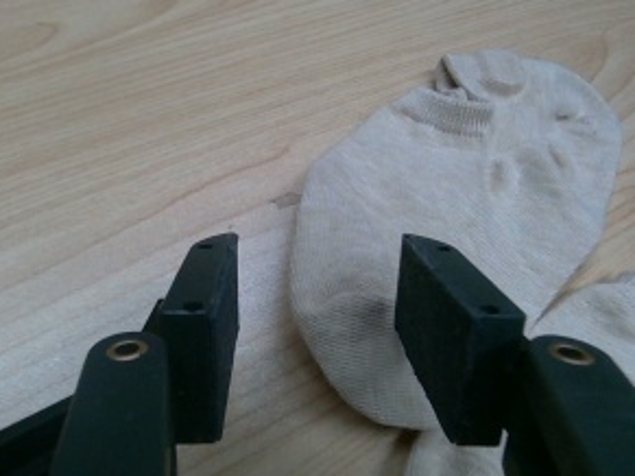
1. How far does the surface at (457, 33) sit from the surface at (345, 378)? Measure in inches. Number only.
7.3
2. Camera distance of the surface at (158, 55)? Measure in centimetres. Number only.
18.0
